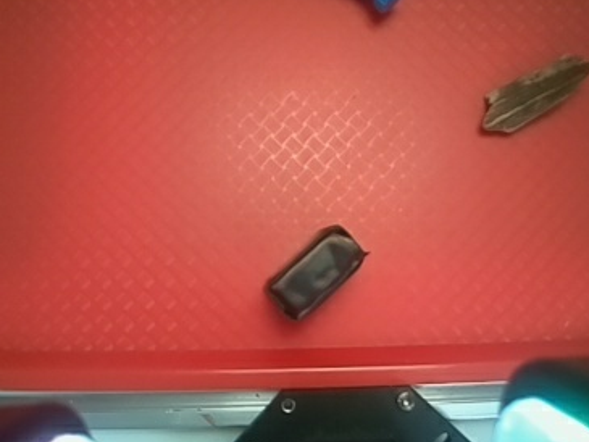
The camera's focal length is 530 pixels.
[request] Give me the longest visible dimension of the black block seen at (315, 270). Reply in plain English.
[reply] It measures roughly 4.5 cm.
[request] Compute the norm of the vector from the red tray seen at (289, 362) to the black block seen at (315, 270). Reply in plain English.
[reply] roughly 6.0 cm
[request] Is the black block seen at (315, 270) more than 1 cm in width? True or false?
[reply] true
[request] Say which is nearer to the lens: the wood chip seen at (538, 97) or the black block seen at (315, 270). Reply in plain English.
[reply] Pretty sure it's the black block.
